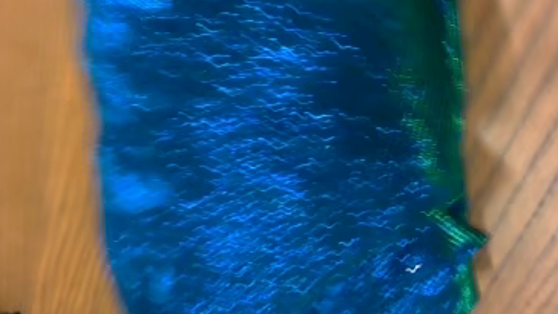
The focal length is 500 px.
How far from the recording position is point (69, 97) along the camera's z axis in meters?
0.28

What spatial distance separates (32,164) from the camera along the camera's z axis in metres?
0.31

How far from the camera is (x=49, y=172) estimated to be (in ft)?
1.01

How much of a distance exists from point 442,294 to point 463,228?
32 mm

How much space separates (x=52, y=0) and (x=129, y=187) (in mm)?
113

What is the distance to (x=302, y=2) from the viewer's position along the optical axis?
20.8 centimetres

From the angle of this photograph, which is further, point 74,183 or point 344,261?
point 74,183

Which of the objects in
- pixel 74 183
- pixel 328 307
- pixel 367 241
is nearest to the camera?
pixel 367 241

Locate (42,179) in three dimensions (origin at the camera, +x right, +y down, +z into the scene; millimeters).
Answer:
(-157, 15, 315)

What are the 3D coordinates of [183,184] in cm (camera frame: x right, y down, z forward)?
(-5.2, 1.5, 26.2)

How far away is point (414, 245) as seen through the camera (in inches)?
8.78

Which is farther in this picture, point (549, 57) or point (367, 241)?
point (367, 241)

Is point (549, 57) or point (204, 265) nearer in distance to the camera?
point (549, 57)

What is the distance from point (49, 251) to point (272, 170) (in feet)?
0.64

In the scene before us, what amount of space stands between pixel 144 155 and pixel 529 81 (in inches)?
7.21

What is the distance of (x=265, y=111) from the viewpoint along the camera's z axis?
0.23 m

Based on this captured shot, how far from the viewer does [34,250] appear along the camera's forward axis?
1.124 feet

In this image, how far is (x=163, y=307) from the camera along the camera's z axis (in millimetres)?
303

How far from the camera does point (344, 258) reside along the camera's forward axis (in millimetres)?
238

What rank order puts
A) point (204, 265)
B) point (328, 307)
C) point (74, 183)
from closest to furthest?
point (328, 307), point (204, 265), point (74, 183)

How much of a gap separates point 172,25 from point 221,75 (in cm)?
3.5

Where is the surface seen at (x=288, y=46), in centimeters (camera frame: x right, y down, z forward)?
(0.4, -4.8, 21.7)

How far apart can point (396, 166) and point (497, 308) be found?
0.07m
